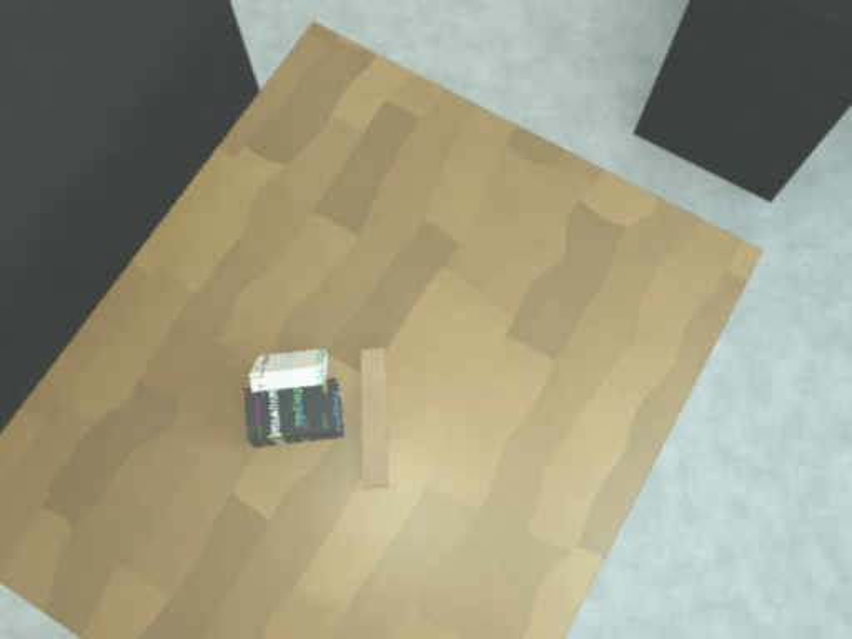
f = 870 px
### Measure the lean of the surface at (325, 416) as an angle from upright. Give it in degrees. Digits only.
90

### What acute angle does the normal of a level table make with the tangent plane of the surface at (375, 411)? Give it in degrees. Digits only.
90

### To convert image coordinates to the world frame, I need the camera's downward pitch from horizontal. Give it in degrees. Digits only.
71

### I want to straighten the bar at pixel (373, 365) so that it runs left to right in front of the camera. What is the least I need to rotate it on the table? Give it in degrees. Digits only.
88

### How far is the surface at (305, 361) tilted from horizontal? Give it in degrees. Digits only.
56

